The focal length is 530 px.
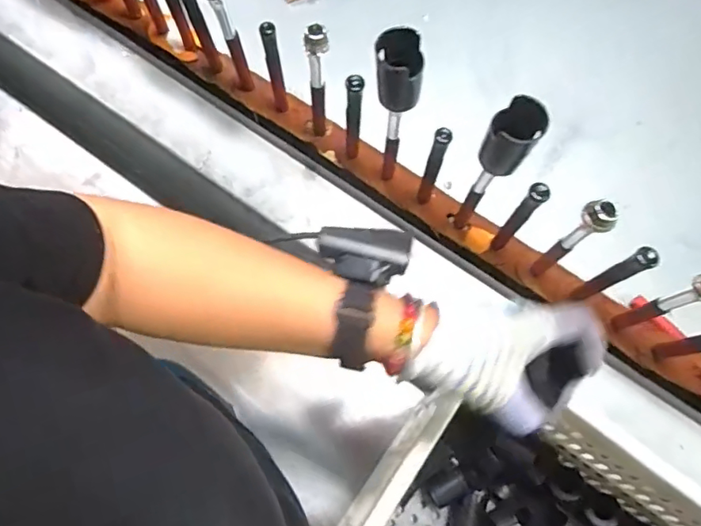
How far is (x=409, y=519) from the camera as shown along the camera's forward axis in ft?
2.358

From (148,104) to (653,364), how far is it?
711 millimetres

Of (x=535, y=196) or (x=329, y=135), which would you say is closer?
(x=535, y=196)

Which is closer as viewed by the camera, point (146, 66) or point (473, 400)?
point (473, 400)

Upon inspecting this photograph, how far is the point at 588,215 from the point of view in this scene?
46.8cm

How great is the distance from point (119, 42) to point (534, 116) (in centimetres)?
61.1

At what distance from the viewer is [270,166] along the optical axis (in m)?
0.693

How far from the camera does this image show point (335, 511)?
74.2 cm

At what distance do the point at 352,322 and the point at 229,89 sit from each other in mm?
458

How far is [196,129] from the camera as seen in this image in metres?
0.720

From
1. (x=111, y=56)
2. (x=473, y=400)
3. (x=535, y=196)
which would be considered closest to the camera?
(x=473, y=400)

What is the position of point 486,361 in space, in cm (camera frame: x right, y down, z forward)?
(9.4, 6.8, 36.9)

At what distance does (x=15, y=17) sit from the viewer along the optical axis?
778mm

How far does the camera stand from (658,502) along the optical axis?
21.38 inches

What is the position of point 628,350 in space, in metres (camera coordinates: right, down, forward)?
(0.308, 0.097, 0.595)

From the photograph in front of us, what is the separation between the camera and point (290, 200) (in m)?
0.678

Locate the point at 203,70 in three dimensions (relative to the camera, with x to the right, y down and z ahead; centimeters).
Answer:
(-19.6, -25.8, 71.1)

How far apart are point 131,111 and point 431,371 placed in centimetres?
59.0

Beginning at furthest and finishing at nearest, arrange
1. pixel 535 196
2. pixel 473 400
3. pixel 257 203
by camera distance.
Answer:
pixel 257 203
pixel 535 196
pixel 473 400

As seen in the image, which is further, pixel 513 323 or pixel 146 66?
pixel 146 66

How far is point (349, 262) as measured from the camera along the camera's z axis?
15.23 inches

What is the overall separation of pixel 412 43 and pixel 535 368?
286 mm

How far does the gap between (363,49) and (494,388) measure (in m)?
0.569
